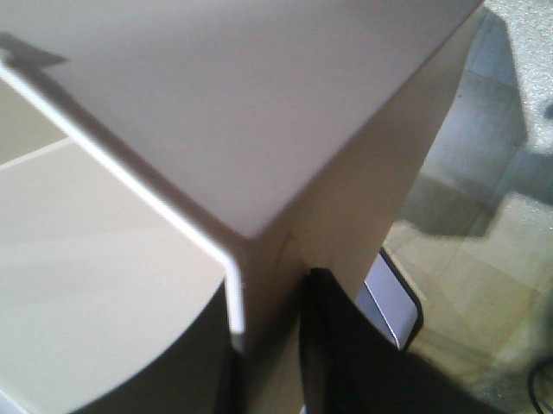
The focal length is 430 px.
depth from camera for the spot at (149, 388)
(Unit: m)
Roughly 0.064 m.
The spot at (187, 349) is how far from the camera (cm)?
7.7 cm, roughly.
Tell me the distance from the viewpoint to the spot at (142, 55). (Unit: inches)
Approximately 4.7 in.
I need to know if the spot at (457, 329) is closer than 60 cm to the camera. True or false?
False
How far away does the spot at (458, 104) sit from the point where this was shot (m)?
It's about 0.682 m away.
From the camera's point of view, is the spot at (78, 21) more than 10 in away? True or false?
False
